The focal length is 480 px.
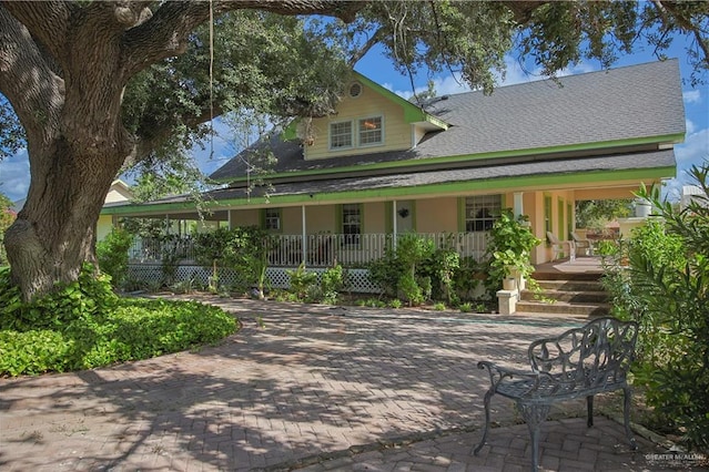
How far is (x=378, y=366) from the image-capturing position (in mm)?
6352

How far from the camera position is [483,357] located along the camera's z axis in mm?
6721

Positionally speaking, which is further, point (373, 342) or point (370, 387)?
point (373, 342)

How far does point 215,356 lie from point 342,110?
11.4 m

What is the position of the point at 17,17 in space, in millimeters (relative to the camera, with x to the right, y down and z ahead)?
(-3943, -2561, 5566)

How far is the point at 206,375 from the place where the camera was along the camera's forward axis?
19.4 ft

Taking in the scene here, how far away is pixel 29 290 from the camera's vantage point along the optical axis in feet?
24.7

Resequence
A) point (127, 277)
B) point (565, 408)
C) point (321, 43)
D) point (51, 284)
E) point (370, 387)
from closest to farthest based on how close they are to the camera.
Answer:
point (565, 408) → point (370, 387) → point (51, 284) → point (321, 43) → point (127, 277)

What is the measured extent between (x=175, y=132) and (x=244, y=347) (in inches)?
256

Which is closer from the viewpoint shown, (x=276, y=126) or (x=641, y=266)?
(x=641, y=266)

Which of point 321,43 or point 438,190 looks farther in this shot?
point 321,43

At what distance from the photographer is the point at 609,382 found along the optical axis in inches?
147

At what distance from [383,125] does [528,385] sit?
1320cm

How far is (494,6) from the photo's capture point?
31.7 feet

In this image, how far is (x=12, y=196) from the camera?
33.3 m

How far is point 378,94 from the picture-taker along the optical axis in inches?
620

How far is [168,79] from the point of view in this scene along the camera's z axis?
11393mm

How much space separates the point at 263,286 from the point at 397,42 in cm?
810

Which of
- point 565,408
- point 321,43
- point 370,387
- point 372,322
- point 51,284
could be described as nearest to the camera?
point 565,408

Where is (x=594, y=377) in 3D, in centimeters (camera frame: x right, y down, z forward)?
(182, 107, 362)

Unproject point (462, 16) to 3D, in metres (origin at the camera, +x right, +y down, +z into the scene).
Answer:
(2.61, -5.34, 11.56)

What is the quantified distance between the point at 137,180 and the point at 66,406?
30.9ft

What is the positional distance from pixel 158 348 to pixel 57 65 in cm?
579
